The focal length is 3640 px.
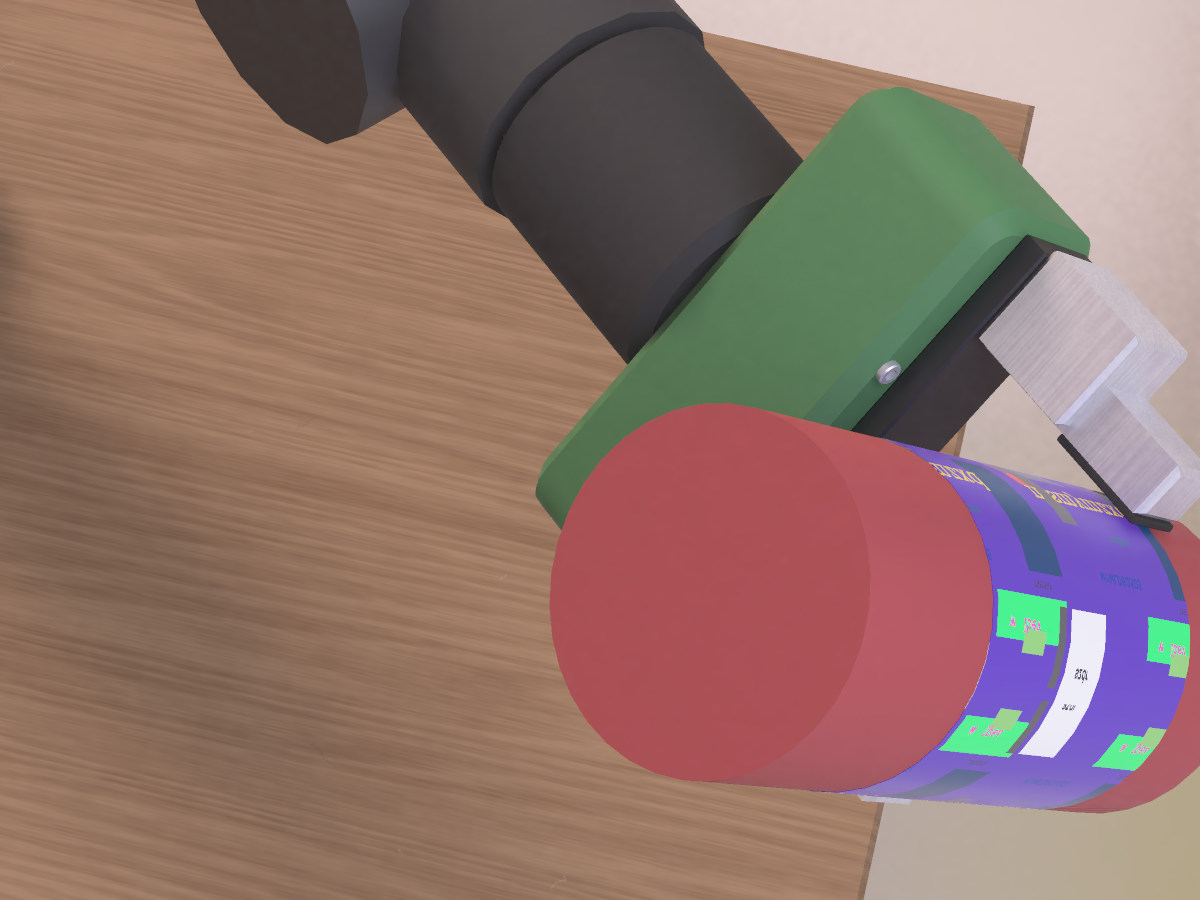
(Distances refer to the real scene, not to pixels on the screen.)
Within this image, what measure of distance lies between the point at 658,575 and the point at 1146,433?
0.118 m

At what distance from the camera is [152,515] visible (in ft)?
3.613

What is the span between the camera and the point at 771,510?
57.0cm

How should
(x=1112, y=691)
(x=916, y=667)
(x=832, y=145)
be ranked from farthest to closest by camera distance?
(x=832, y=145) > (x=1112, y=691) > (x=916, y=667)

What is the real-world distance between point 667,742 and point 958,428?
143 millimetres

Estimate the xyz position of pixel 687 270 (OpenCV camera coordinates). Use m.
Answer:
(0.017, -0.034, 0.695)

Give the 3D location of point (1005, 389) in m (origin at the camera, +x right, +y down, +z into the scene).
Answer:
(0.235, -0.035, 2.108)

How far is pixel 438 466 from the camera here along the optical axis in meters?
1.119

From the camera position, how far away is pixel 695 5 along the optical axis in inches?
89.04

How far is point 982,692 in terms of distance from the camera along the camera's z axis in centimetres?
59.3

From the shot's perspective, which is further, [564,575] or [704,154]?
[704,154]

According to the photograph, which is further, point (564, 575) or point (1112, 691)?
point (1112, 691)

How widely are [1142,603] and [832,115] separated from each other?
59.1 cm

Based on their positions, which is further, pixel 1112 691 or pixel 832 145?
pixel 832 145

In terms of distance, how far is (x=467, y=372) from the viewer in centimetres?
114.1

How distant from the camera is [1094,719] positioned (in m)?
0.629

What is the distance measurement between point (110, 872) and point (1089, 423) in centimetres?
45.2

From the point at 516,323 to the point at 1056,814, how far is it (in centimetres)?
87.1

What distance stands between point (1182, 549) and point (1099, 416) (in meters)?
0.030

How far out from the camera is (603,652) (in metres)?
0.585

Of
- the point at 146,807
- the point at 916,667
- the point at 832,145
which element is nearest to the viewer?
the point at 916,667

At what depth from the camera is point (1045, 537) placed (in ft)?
2.019

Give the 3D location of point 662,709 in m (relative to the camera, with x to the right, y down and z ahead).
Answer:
(0.010, 0.041, 0.577)
